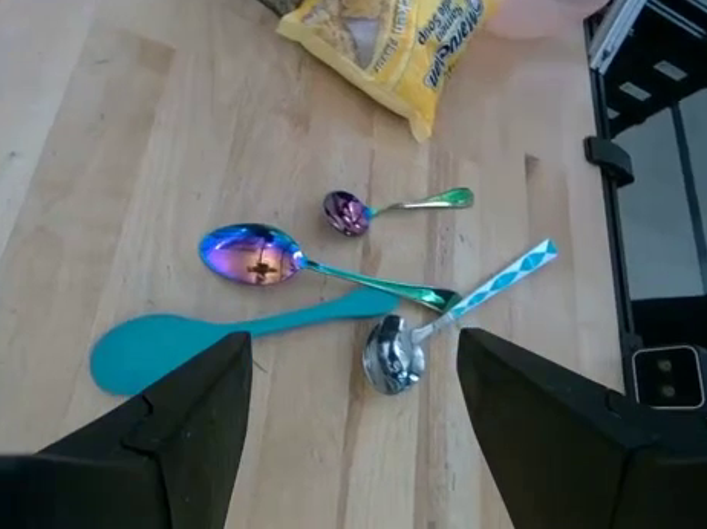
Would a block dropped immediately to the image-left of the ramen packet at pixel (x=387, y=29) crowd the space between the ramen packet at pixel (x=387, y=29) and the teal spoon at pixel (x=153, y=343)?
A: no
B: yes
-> B
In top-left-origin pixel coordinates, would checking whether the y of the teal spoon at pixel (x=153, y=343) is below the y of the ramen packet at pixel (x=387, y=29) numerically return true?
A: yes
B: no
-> B
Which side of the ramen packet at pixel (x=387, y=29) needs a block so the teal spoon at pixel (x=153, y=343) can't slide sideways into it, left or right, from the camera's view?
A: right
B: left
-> B
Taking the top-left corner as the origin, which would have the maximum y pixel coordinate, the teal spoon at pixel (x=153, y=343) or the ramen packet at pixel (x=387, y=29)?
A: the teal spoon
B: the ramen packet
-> A
